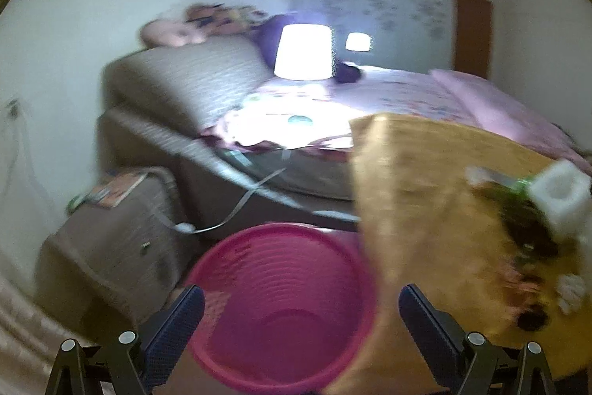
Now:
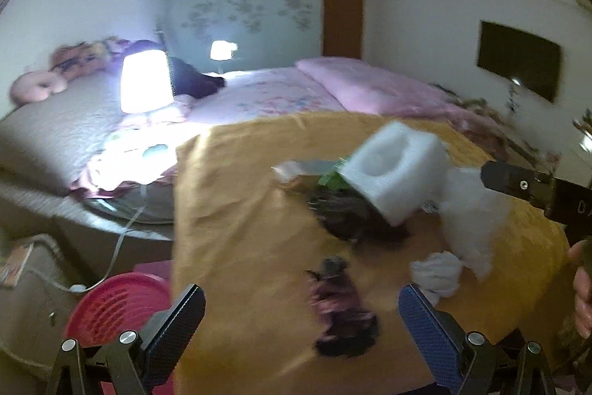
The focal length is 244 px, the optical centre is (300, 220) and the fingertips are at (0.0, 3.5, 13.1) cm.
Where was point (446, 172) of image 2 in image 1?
[589, 212]
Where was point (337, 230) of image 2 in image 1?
[519, 234]
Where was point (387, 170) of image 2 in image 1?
[562, 197]
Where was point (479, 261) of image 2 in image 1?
out of view
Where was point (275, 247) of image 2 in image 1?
[472, 235]
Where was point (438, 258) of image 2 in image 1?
[576, 278]
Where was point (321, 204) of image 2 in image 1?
[513, 208]
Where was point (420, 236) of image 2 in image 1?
[563, 258]
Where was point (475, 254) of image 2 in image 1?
out of view
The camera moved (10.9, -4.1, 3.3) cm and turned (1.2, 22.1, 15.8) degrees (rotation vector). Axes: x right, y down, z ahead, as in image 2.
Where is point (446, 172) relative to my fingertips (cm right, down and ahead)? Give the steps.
In image 1: (589, 212)
Lens distortion: too large to triangulate
Depth by eye ≈ 17.8 cm
Right of the camera ≈ 12.4 cm
Down from the camera ≈ -4.1 cm
From the fingertips = (right, down, depth) − fingertips = (12.4, -4.1, 17.8) − (0.0, 3.5, 13.1) = (12.4, -7.6, 4.7) cm
Would closing now pinch that exact spot? no
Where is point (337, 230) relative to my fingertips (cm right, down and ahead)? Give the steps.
In image 1: (519, 234)
Lens distortion: too large to triangulate
Depth by eye ≈ 21.4 cm
Right of the camera = (x − centre x) × depth ÷ focal length = (337 − 300) × 21.4 ÷ 244 = 3.2 cm
Down from the camera = (y − centre y) × depth ÷ focal length = (230 − 220) × 21.4 ÷ 244 = 0.9 cm
From the fingertips = (right, down, depth) − fingertips = (3.2, 0.9, 21.4) − (0.0, 3.5, 13.1) = (3.2, -2.6, 8.3) cm
Would closing now pinch that exact spot? no
